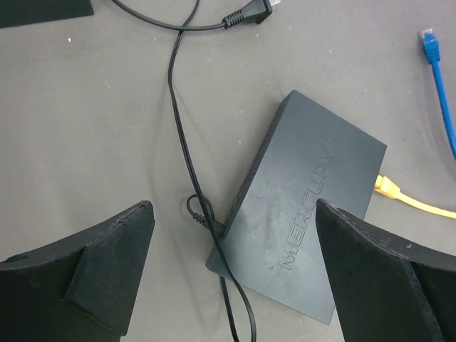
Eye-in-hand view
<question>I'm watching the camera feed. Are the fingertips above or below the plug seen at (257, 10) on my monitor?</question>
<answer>below</answer>
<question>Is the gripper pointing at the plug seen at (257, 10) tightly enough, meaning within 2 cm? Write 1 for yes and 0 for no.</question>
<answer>0</answer>
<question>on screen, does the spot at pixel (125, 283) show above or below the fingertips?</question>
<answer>below</answer>
